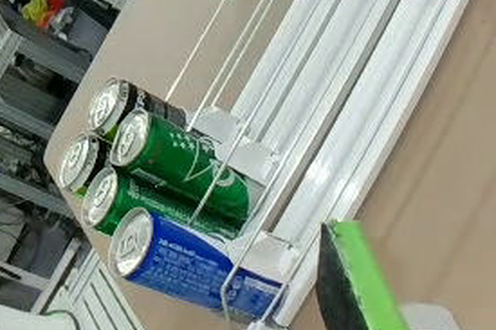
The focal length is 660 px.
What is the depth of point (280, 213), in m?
0.54
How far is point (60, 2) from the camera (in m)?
3.83
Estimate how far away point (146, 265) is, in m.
0.43
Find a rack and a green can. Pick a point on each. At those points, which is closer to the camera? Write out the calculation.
Rack: at (311, 121), depth ≈ 56.1 cm
Green can: at (154, 148), depth ≈ 50.1 cm
Depths: 50.1 < 56.1
Closer to the camera: green can
